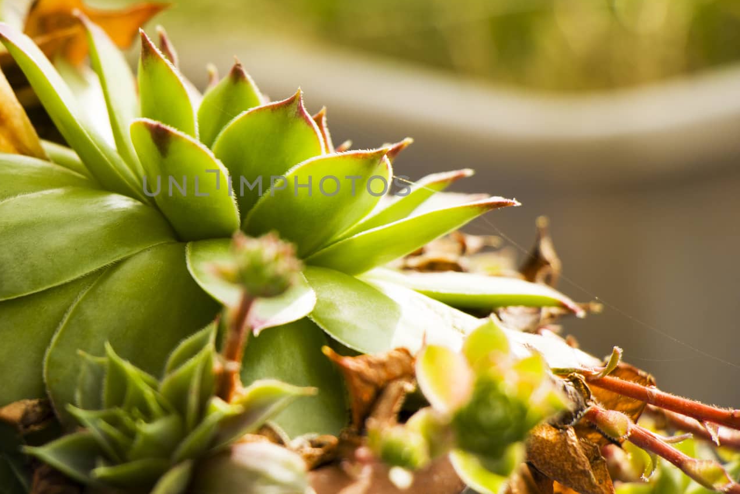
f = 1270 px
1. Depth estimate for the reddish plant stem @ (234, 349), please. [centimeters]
Around 14.6 cm.
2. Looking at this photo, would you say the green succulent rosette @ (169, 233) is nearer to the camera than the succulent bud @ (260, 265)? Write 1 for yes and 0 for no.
0
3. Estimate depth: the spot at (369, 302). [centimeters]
Around 17.5 cm.
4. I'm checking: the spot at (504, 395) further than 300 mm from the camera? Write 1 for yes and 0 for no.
0
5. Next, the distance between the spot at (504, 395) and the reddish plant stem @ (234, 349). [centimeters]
Around 3.1 cm.
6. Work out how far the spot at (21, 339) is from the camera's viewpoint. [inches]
Around 6.6 in.
